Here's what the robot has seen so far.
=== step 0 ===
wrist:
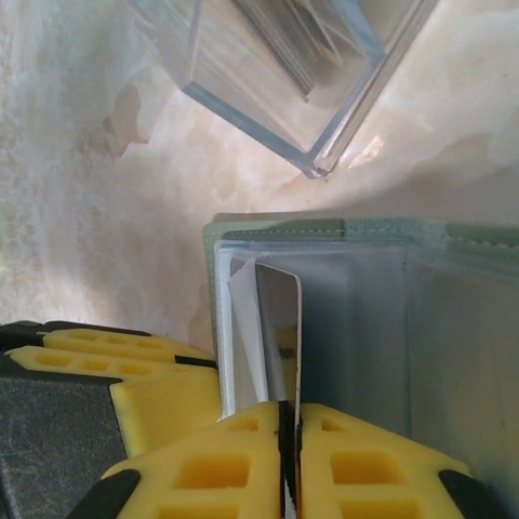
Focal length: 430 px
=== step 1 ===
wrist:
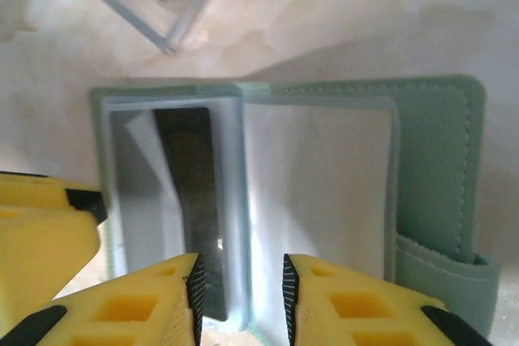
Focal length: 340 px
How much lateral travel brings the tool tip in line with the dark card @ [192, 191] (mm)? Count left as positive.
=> +19
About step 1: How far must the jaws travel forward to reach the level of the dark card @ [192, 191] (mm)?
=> 40
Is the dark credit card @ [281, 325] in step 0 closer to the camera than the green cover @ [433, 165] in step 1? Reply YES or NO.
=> NO
